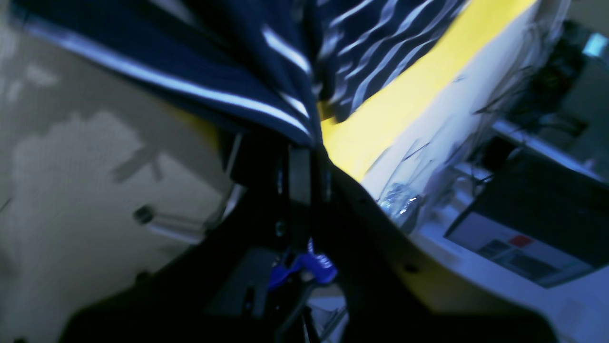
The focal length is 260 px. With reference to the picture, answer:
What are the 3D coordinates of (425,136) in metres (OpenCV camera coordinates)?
(0.238, -0.071, 0.516)

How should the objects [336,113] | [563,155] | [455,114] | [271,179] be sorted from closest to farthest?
[271,179] < [336,113] < [455,114] < [563,155]

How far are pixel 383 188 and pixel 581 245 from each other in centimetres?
72.7

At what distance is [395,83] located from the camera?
0.284 m

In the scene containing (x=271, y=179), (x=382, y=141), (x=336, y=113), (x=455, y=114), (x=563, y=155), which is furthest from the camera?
(x=563, y=155)

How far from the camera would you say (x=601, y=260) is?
76.2 cm

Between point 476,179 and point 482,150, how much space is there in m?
0.357

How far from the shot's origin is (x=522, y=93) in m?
1.041

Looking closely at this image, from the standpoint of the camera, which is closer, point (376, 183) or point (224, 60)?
point (224, 60)

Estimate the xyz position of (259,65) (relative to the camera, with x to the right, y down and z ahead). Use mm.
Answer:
(-19, -44, 107)

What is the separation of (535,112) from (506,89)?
33.9 centimetres

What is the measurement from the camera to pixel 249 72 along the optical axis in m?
0.109

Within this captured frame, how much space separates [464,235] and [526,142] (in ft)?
1.464

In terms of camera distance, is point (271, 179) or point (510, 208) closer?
point (271, 179)

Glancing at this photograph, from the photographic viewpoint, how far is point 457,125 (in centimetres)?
66.3

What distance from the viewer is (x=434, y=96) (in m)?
0.410

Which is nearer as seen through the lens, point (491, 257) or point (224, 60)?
point (224, 60)

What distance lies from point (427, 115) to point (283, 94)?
15.82 inches

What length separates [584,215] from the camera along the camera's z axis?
692mm

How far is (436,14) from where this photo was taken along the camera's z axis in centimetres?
23.6

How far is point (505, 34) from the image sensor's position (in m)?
0.485

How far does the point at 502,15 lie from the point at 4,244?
23.77 inches

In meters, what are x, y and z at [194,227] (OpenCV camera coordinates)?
(-0.083, 0.042, 0.196)
